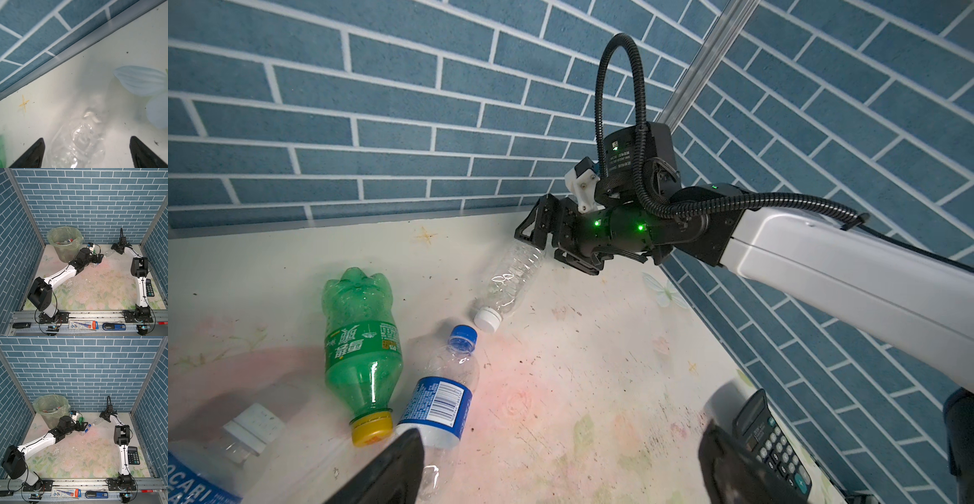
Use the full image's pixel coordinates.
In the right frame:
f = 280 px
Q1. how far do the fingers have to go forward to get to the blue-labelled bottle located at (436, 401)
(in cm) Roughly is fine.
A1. 13 centimeters

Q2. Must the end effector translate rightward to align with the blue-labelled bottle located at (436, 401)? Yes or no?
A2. no

